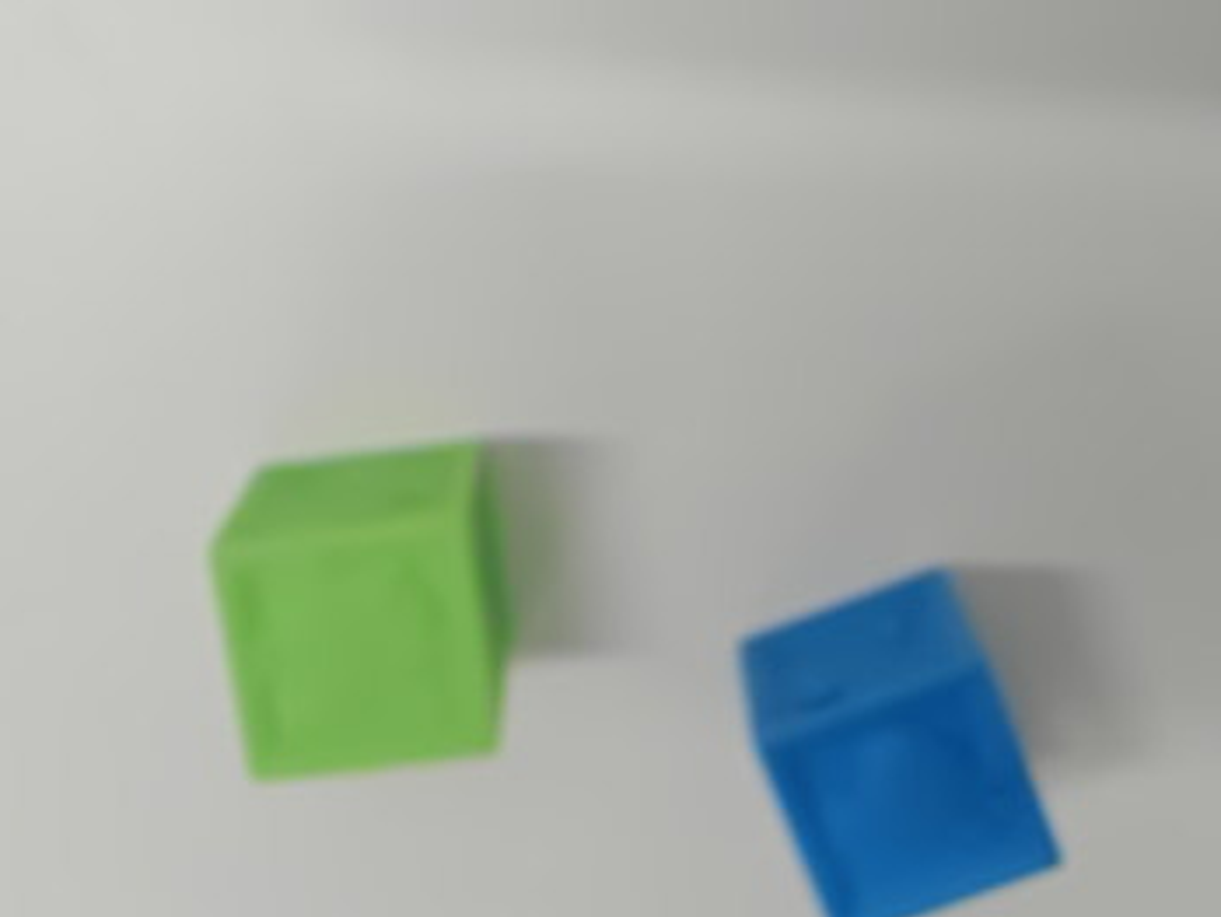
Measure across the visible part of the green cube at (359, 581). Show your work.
True size ≈ 7.0 cm
Endpoints: (343, 460), (385, 766)
Apparent size = √((385 − 343)² + (766 − 460)²) = 309 px
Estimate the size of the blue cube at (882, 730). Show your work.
True size ≈ 7.0 cm
Endpoints: (838, 608), (945, 900)
Apparent size = √((945 − 838)² + (900 − 608)²) = 311 px
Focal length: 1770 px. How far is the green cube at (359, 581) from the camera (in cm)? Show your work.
Depth = focal length × true size ÷ apparent size = 1770 × 7.0 ÷ 309 = 40.1 cm
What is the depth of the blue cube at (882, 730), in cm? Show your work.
Depth = focal length × true size ÷ apparent size = 1770 × 7.0 ÷ 311 = 39.8 cm
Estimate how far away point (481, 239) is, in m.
0.405
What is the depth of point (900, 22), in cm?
39.6
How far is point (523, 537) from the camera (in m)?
0.423
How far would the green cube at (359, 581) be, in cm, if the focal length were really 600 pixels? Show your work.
Depth = focal length × true size ÷ apparent size = 600 × 7.0 ÷ 309 = 13.6 cm
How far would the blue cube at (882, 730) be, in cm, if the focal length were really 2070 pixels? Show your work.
Depth = focal length × true size ÷ apparent size = 2070 × 7.0 ÷ 311 = 46.6 cm
